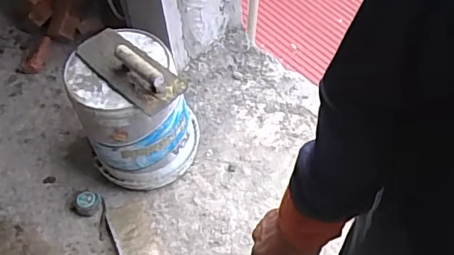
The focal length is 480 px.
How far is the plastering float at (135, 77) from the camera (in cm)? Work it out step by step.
Opposite edges: (90, 37), (168, 104)
Real size ≈ 24.0 cm
Size in the image = √((168 − 90)² + (104 − 37)²) = 103 px
Depth = focal length × real size ÷ size in the image = 480 × 24.0 ÷ 103 = 111.8 cm
